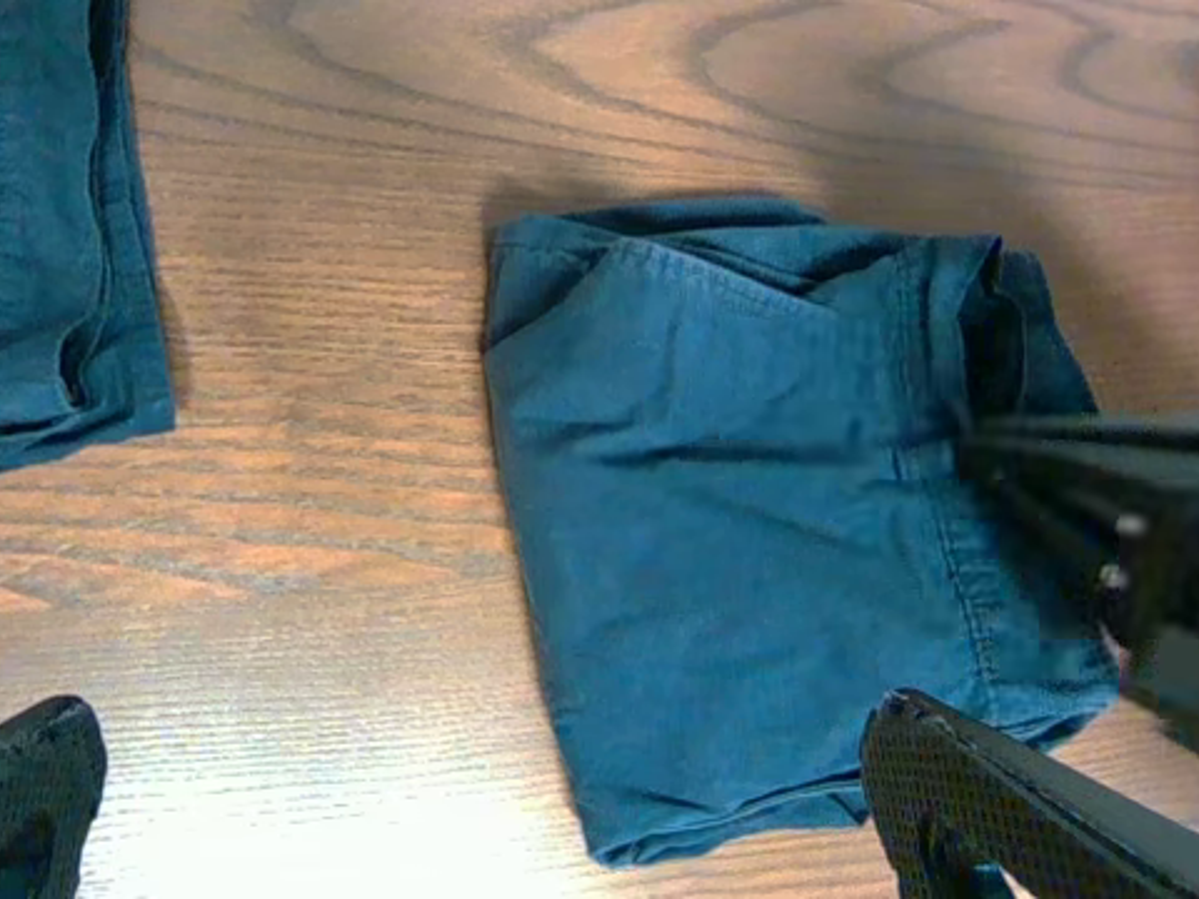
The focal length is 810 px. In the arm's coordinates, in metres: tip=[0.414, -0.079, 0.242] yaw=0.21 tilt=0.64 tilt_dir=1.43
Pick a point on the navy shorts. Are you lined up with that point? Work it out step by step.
Navy shorts: pixel (755, 500)
Spot straight below the gripper: (331, 611)
Gap right in the image ≈ 0.163 m
Gap up in the image ≈ 0.047 m
Image right, in the arm's axes = (cos(yaw), sin(yaw)) = (cos(0.21), sin(0.21)) = (0.978, 0.208)
Image up, in the arm's axes = (-sin(yaw), cos(yaw)) = (-0.208, 0.978)
Move = gap right · image right + gap up · image up = 0.163 · (0.978, 0.208) + 0.047 · (-0.208, 0.978) = (0.150, 0.080) m
Goal = tip + move = (0.414, -0.079) + (0.150, 0.080) = (0.564, 0.001) m
Distance to move = √(0.150² + 0.080²) = 0.170 m
Lined up (within 0.02 m)? 0.170 ≥ 0.02, so no
